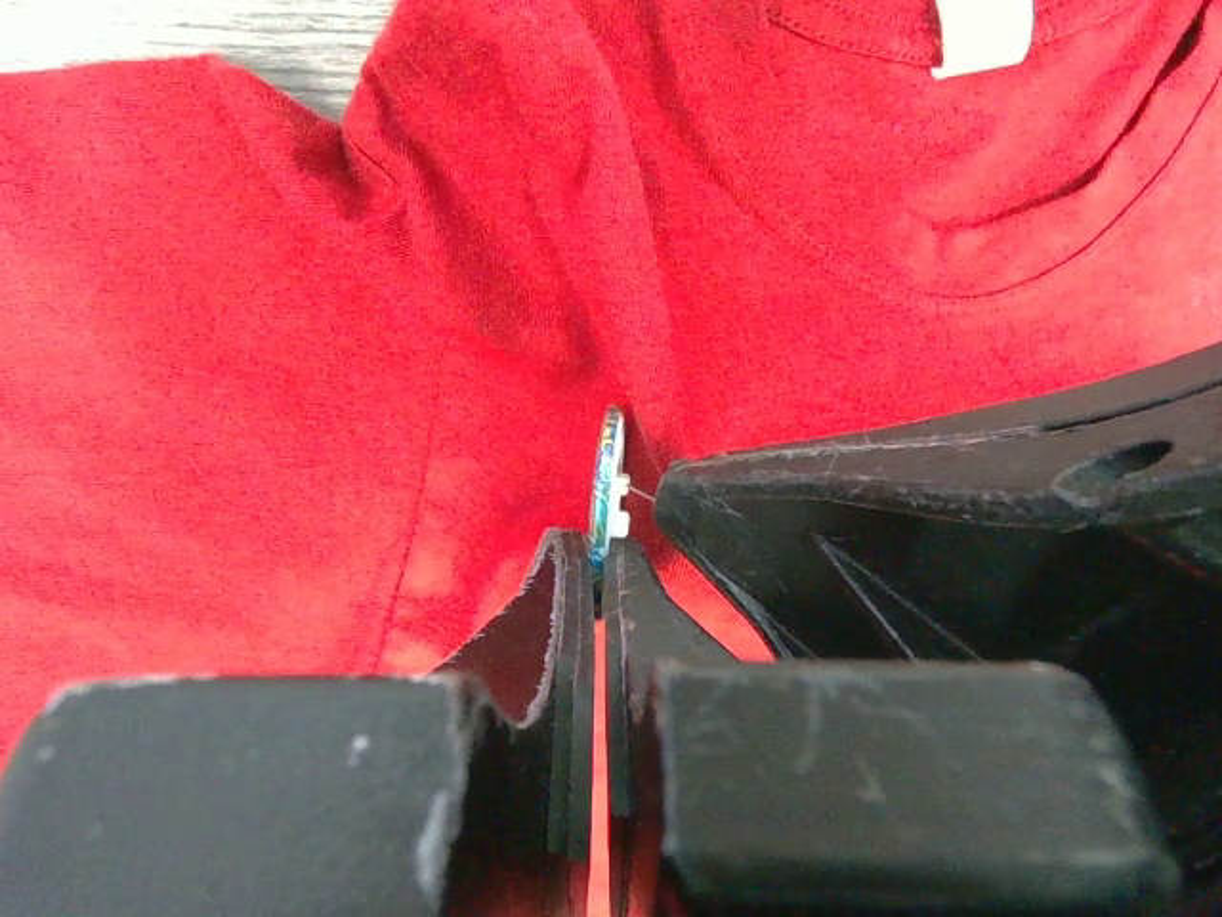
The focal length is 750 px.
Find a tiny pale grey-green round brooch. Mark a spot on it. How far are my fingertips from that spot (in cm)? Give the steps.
Where the fingertips would meet: pixel (596, 554), depth ≈ 14.9 cm
Tiny pale grey-green round brooch: pixel (611, 478), depth ≈ 12.7 cm
Ahead = object depth - fingertip depth = 12.7 - 14.9 = -2.2 cm
Right of the fingertips ≈ 0.3 cm
Down from the fingertips ≈ -1.6 cm
Straight-line distance = √(ahead² + right² + down²) = √((-2.2)² + 0.3² + (-1.6)²) = 2.7 cm
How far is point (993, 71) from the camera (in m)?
0.19
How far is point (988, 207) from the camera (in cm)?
20.7
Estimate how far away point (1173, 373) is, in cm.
7.8
